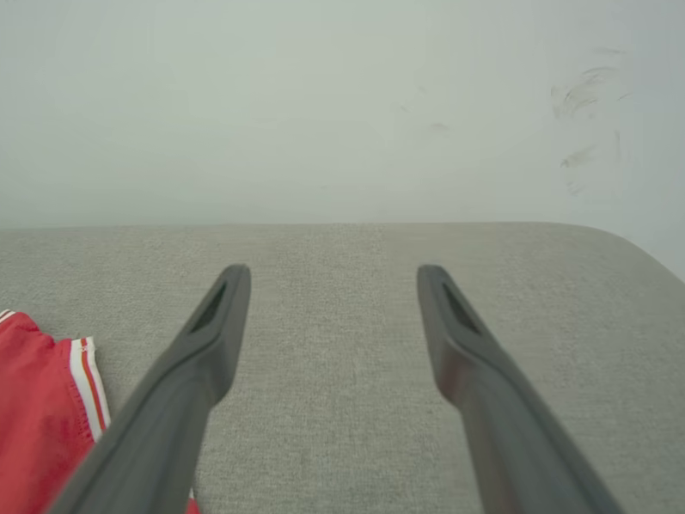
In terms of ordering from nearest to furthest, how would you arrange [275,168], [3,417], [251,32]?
[3,417]
[251,32]
[275,168]

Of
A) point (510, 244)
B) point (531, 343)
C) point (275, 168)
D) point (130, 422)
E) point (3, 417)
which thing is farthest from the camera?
point (275, 168)

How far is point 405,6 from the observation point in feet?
1.670

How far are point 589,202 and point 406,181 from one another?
283mm

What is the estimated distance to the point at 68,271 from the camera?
1.273ft

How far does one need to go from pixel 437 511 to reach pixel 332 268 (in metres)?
0.221

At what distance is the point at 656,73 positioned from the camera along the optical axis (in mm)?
551

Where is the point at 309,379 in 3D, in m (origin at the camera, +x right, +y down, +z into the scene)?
(-0.022, 0.081, 0.279)

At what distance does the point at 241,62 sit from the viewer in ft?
1.767

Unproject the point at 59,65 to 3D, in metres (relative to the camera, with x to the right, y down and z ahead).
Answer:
(-0.377, -0.256, 0.537)

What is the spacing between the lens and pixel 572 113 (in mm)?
578

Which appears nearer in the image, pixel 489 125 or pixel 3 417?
pixel 3 417

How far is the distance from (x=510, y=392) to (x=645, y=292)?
1.267ft

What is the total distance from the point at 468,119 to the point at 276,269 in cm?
36.3

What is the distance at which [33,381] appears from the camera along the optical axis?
262 mm

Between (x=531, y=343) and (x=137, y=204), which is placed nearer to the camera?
(x=531, y=343)

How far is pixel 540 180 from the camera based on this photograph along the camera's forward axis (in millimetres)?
627

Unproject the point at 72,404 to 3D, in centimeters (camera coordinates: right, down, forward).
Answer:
(-16.2, 8.8, 24.4)

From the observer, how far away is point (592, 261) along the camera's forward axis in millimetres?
419

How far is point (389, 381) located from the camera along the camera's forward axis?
280 millimetres

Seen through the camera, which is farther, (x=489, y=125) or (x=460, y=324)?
(x=489, y=125)

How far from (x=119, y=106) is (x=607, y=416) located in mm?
641

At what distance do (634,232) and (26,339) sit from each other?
79.7cm
